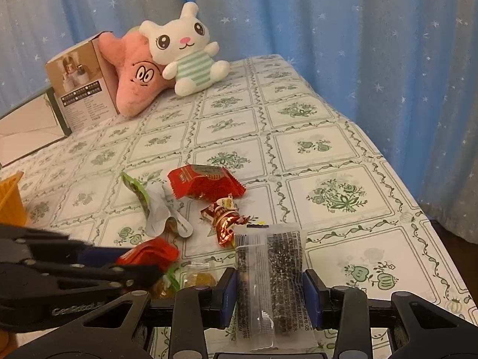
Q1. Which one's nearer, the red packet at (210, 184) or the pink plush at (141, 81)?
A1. Of the pink plush at (141, 81) and the red packet at (210, 184), the one nearer the lens is the red packet.

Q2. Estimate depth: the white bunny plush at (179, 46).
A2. From where the picture was taken, the white bunny plush at (179, 46) is about 436 millimetres away.

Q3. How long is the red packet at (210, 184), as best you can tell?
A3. End to end, the red packet at (210, 184) spans about 74 millimetres.

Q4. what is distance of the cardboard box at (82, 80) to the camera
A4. The distance from the camera to the cardboard box at (82, 80) is 450 millimetres.

